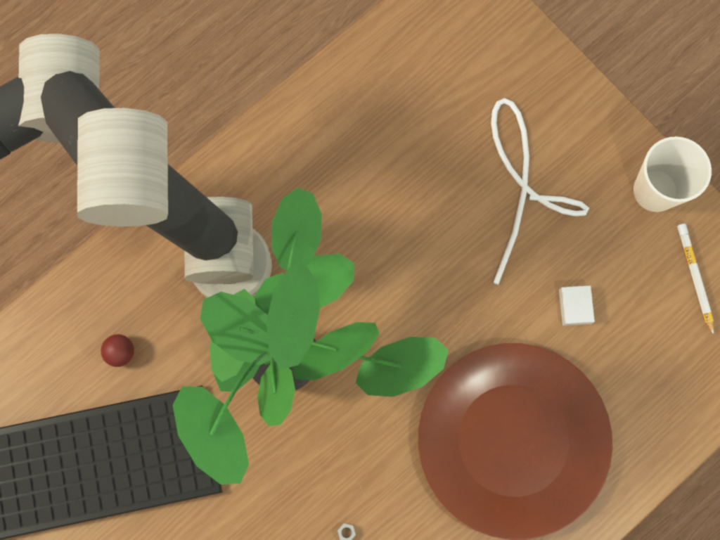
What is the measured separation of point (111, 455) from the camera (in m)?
1.278

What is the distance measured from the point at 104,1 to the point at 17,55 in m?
0.215

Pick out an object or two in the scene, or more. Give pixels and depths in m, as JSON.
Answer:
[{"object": "block", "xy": [576, 305], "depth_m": 1.317}, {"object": "nut", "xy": [346, 526], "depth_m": 1.271}]

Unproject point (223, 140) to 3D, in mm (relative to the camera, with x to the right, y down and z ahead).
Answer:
(-175, -165, 1374)

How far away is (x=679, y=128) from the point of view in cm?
224.3

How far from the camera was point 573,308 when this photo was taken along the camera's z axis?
4.320 feet

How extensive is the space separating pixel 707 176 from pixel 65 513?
0.857 metres

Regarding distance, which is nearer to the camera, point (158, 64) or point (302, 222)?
point (302, 222)

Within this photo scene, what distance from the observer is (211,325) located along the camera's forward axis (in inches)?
41.61

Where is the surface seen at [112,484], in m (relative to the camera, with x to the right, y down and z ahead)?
(-0.292, 0.254, 1.271)

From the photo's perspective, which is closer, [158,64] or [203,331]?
[203,331]

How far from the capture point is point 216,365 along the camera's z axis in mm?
1124

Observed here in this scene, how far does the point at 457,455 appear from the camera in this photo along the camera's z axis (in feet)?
4.243

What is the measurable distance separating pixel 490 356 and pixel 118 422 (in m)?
0.455

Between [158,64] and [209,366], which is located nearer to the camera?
[209,366]

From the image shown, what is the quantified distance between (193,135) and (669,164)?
1159 mm

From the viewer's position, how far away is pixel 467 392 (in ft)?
4.283

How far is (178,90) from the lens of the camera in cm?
224.9
